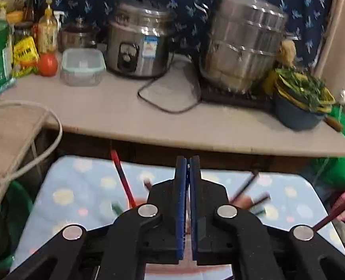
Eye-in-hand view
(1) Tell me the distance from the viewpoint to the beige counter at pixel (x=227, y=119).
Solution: Approximately 76.3 cm.
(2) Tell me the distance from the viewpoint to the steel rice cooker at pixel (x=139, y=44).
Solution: Approximately 75.7 cm.
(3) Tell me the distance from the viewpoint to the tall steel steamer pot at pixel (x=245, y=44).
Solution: Approximately 69.1 cm.
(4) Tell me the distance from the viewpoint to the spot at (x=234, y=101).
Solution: Approximately 81.2 cm.
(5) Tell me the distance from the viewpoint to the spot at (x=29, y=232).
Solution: Approximately 38.5 cm.
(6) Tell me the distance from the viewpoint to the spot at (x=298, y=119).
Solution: Approximately 74.5 cm.
